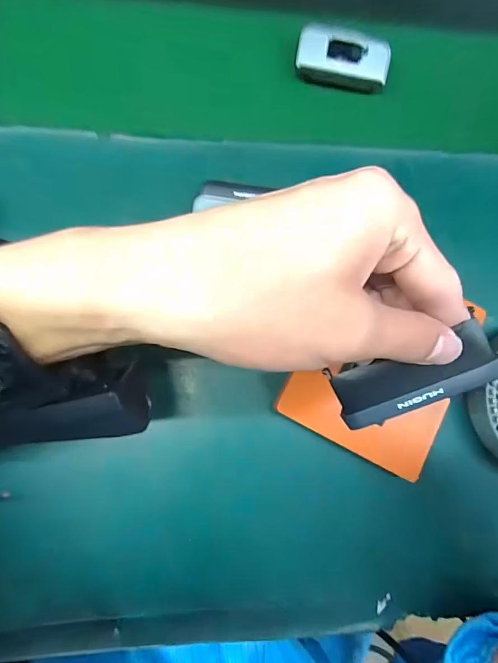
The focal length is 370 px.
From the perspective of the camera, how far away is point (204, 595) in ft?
0.823

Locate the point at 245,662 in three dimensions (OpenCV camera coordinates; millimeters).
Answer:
(-3, 238, 267)

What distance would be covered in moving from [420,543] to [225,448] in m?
0.164

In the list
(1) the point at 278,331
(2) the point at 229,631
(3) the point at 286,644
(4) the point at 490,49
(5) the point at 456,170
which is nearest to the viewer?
(1) the point at 278,331

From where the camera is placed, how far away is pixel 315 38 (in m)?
0.294

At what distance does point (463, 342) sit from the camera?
154mm

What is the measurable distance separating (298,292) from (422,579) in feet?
0.921

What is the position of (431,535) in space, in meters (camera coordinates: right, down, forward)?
(0.139, 0.155, 0.282)

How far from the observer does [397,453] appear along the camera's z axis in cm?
25.8

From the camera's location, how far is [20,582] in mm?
247

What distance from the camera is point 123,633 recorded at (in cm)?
24.4

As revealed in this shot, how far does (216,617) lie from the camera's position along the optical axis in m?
0.248

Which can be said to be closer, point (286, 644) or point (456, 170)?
point (286, 644)

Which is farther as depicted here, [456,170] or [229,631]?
[456,170]

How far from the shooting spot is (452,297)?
14.6cm

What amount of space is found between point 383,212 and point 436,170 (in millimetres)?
241

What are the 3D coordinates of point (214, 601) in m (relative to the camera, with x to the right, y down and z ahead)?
(-0.024, 0.182, 0.249)

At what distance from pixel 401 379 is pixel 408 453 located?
12.2 centimetres

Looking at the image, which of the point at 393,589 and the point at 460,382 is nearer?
the point at 460,382

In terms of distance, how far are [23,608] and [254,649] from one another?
0.164 metres

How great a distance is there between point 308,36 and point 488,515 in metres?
0.399

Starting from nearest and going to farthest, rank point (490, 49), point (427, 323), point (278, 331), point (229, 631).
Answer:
1. point (278, 331)
2. point (427, 323)
3. point (229, 631)
4. point (490, 49)

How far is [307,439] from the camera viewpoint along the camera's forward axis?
27.1 centimetres
